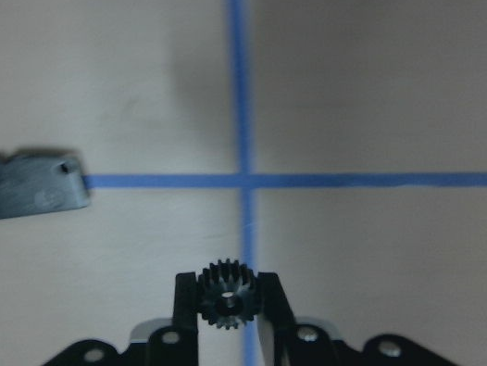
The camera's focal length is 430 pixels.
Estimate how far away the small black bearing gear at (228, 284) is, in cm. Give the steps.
Physical size: about 2.3 cm
Edges: (227, 259), (230, 327)
Apparent size = sqrt((230 - 227)^2 + (327 - 259)^2) = 68 px
Distance from the camera = focal length * physical size / apparent size = 430 * 2.3 / 68 = 14.5 cm
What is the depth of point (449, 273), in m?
0.296
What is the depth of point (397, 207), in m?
0.282
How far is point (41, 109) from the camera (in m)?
0.271
